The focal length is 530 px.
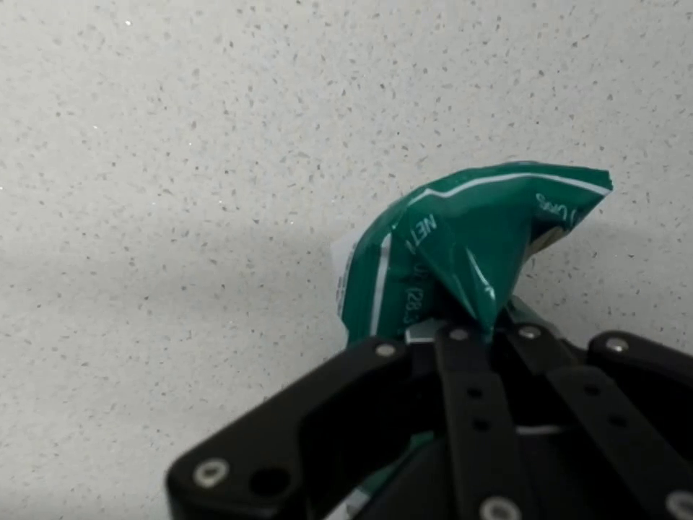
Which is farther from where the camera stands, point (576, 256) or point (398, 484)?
point (576, 256)

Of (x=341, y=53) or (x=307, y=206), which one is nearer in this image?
(x=341, y=53)

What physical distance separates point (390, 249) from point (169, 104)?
0.16m

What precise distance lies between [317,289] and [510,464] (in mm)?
222

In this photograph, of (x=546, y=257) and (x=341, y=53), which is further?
(x=546, y=257)

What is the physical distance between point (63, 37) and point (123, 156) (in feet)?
0.19

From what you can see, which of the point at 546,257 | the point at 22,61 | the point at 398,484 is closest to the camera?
the point at 398,484

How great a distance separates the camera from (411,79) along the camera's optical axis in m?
0.26

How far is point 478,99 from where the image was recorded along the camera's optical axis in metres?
0.26

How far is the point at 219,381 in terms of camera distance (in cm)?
31.3

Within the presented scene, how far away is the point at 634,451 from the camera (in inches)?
3.10

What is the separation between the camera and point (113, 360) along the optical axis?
1.003 feet

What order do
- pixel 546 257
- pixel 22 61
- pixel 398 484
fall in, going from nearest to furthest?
pixel 398 484, pixel 22 61, pixel 546 257

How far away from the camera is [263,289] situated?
0.29 m

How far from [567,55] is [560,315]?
0.472ft

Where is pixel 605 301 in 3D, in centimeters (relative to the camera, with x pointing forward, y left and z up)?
(30.3, -15.2, -2.4)

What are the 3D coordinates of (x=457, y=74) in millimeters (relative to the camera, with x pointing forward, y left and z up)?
(256, -55, 92)

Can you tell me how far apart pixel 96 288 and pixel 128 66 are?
118 millimetres

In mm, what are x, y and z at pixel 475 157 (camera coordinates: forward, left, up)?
(271, -67, 53)

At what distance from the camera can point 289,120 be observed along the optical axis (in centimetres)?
26.2

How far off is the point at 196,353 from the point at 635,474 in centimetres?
26.5

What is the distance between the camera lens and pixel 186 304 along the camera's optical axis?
0.29 m

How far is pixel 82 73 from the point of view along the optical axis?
0.25m
